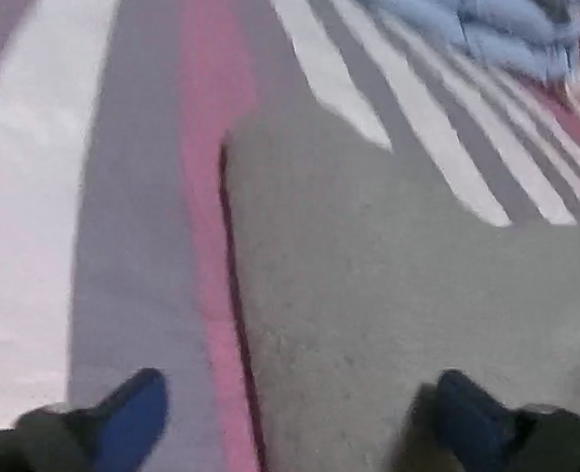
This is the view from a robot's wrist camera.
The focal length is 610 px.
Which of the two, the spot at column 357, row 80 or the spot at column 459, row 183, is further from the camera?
The spot at column 357, row 80 is further.
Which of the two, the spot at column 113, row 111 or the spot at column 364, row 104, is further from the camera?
The spot at column 364, row 104 is further.
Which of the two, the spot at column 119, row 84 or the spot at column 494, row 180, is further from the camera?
The spot at column 494, row 180 is further.
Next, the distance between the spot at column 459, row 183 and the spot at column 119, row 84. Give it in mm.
It comes to 230 millimeters.
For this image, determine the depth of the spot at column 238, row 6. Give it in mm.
I'd estimate 486 millimeters.
